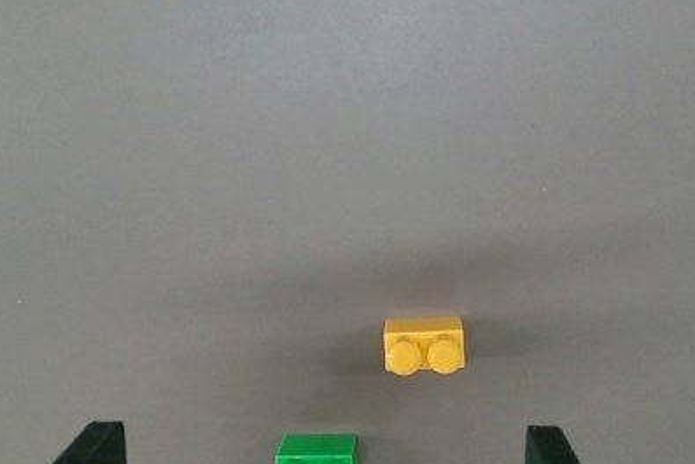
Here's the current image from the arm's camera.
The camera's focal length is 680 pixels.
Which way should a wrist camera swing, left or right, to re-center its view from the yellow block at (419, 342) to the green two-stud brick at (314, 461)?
left
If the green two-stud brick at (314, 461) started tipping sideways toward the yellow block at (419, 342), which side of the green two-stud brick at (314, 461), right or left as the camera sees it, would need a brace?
right
